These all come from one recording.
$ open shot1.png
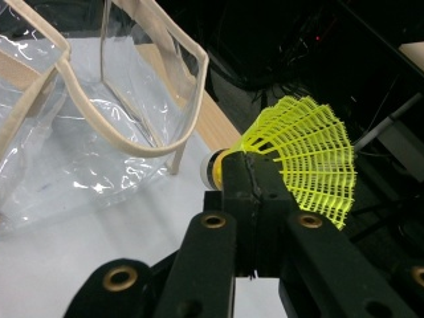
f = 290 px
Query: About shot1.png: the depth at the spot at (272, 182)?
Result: 3.6 inches.
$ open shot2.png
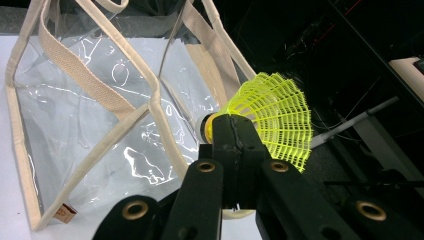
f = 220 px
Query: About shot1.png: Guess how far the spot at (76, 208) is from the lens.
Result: 13.2 inches.
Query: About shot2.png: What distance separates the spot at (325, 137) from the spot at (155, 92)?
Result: 64.4 inches.
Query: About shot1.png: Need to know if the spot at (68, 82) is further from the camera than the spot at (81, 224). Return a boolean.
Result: False
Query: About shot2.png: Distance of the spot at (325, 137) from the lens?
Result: 61.1 inches.
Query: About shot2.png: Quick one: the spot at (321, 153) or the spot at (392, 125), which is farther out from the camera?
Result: The spot at (321, 153).
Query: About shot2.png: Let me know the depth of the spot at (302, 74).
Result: 74.2 inches.
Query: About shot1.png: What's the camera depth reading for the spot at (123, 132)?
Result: 16.6 inches.
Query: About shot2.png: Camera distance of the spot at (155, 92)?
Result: 6.9 inches.
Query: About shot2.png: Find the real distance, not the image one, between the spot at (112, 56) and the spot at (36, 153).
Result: 7.8 inches.
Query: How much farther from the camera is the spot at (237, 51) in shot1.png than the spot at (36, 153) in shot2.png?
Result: 55.9 inches.
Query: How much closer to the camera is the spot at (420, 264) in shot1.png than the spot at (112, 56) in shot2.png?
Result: 13.0 inches.
